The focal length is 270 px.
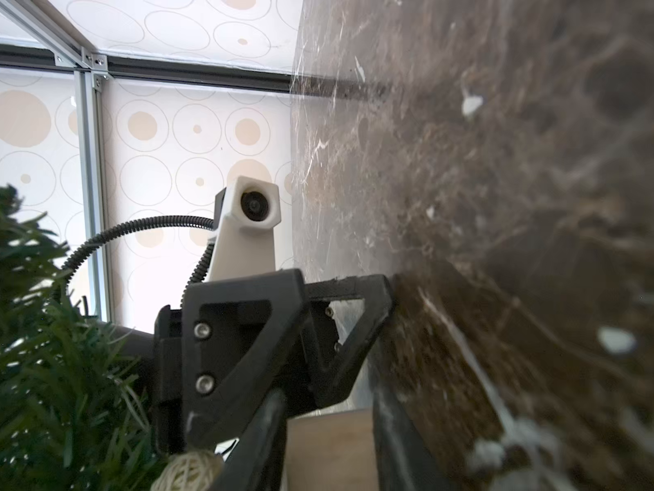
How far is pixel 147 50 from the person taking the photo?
0.55 meters

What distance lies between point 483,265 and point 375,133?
0.288 ft

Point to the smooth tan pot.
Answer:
[328, 455]

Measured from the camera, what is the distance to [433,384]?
0.300 ft

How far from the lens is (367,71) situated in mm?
143

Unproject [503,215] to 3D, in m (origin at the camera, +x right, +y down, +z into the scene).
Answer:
(0.040, -0.006, 0.062)

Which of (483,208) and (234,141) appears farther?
(234,141)

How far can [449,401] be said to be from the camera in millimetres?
84

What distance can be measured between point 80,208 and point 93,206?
1.71 inches

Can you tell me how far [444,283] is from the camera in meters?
0.08

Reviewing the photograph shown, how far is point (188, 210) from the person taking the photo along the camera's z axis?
2.109ft

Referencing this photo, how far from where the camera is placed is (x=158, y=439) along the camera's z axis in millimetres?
117

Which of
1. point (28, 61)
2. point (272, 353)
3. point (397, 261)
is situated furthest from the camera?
point (28, 61)

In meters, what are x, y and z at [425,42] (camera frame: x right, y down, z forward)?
(0.033, -0.063, 0.090)

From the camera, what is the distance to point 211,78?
0.61 metres

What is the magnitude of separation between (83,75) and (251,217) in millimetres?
654

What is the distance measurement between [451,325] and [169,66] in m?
0.73
